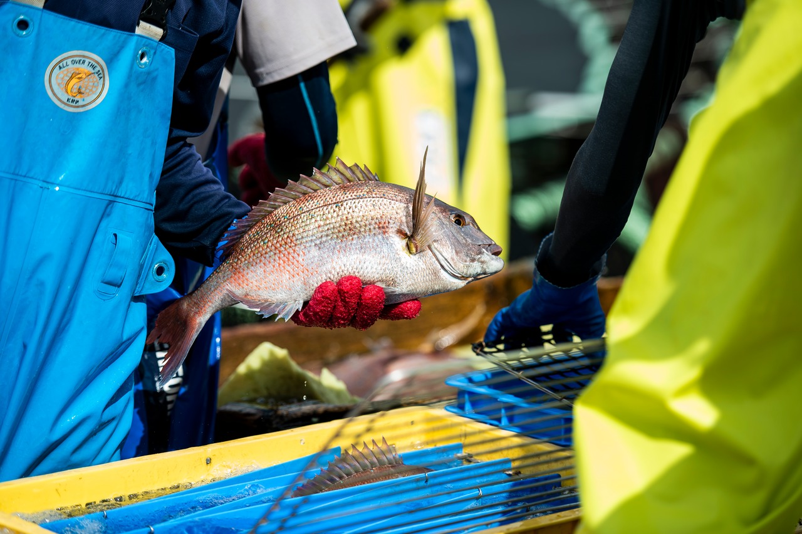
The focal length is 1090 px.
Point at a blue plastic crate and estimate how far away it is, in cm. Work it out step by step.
Position in the image: (519, 401)
Opposite edges: (445, 382), (569, 407)
Size in pixels = √((569 − 445)² + (407 − 382)²) = 126 px
True size ≈ 15.4 cm
Depth = focal length × true size / size in pixels = 1090 × 15.4 / 126 = 133.2 cm
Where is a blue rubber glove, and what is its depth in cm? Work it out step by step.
Position in the image: (550, 310)
Opposite edges: (487, 326), (598, 301)
Size in pixels = √((598 − 487)² + (326 − 301)²) = 114 px
True size ≈ 14.4 cm
Depth = focal length × true size / size in pixels = 1090 × 14.4 / 114 = 137.7 cm
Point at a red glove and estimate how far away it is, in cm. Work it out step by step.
Position in the image: (352, 306)
Opposite edges: (292, 315), (420, 306)
Size in pixels = √((420 − 292)² + (315 − 306)²) = 128 px
True size ≈ 13.5 cm
Depth = focal length × true size / size in pixels = 1090 × 13.5 / 128 = 115.0 cm
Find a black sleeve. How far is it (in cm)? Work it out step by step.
Position in the image: (298, 122)
Opposite edges: (291, 178), (306, 71)
Size in pixels = √((306 − 291)² + (178 − 71)²) = 108 px
True size ≈ 13.7 cm
Depth = focal length × true size / size in pixels = 1090 × 13.7 / 108 = 138.3 cm
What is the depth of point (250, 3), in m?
1.29
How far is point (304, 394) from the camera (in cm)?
159.6
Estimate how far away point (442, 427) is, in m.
1.32
